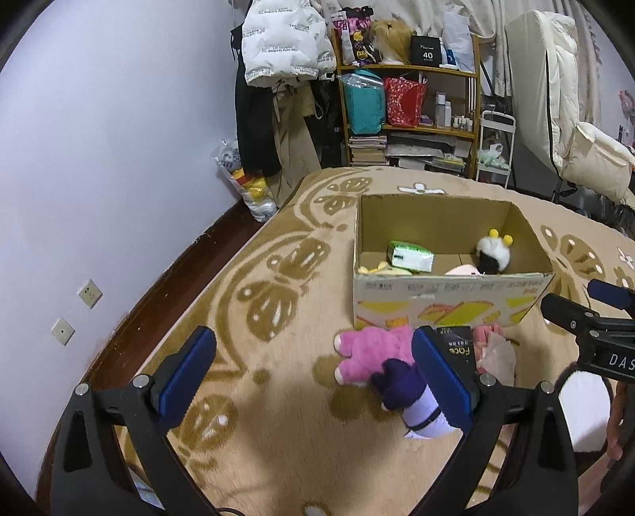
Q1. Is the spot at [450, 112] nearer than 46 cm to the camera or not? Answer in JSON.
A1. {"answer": false}

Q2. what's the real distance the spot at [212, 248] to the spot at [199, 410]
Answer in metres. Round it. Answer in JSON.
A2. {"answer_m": 1.10}

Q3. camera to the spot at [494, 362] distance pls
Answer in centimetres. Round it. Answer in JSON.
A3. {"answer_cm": 20}

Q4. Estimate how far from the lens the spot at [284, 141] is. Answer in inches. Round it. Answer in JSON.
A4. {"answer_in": 44}

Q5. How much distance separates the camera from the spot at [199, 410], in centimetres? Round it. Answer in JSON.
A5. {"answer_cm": 24}

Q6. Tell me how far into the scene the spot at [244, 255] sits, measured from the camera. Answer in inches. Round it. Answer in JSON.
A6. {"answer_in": 18}

